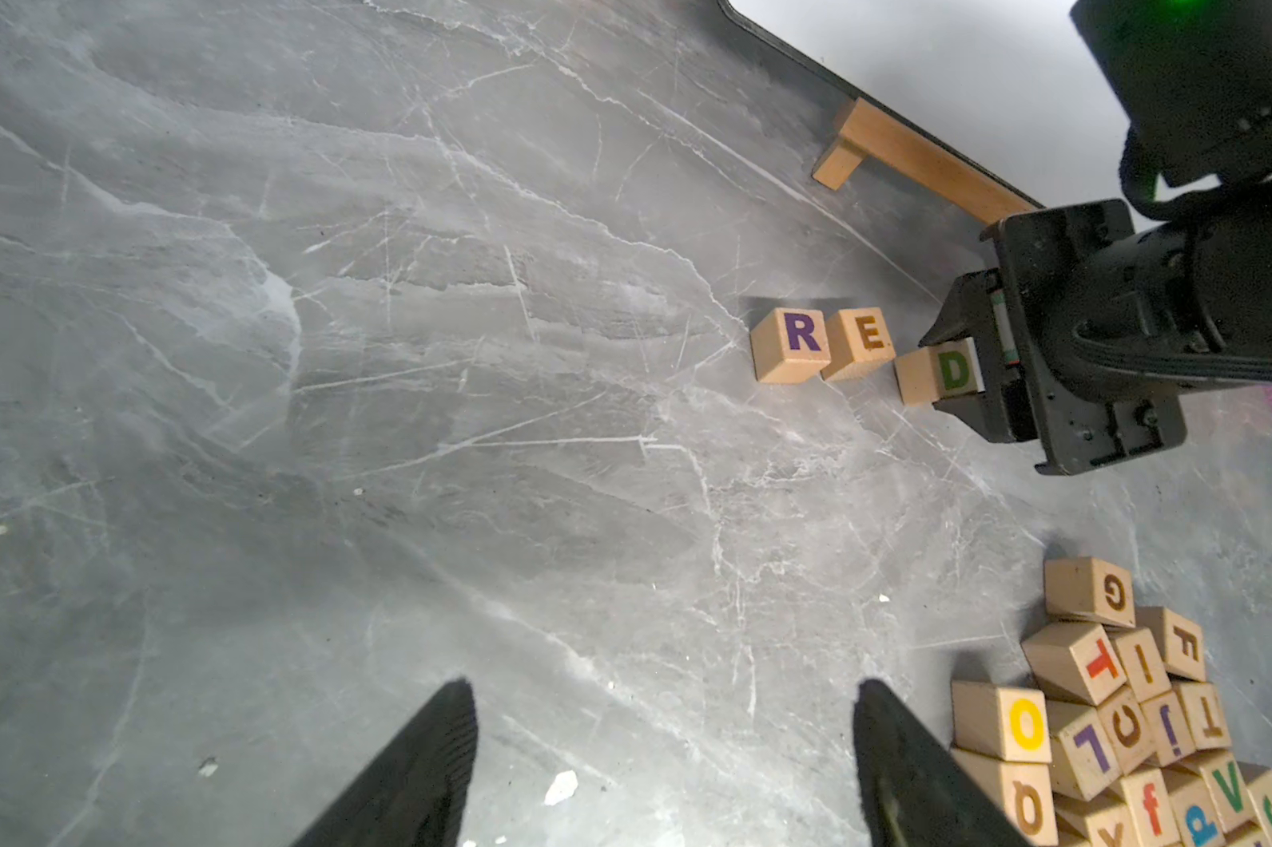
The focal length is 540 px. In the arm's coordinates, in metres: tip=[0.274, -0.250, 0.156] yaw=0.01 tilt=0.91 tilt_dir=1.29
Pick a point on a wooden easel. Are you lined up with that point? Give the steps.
Wooden easel: pixel (872, 136)
Spot straight below the gripper: (554, 670)
Gap right in the image ≈ 0.159 m
Gap up in the image ≈ 0.272 m
Image right, in the arm's axes = (cos(yaw), sin(yaw)) = (cos(0.01), sin(0.01)) = (1.000, 0.010)
Image up, in the arm's axes = (-sin(yaw), cos(yaw)) = (-0.010, 1.000)
Move = gap right × image right + gap up × image up = 0.159 × (1.000, 0.010) + 0.272 × (-0.010, 1.000) = (0.156, 0.274) m
Goal = tip + move = (0.274, -0.250) + (0.156, 0.274) = (0.430, 0.024) m
Length of the move = √(0.156² + 0.274²) = 0.315 m
Lined up (within 0.02 m)? 0.315 ≥ 0.02, so no
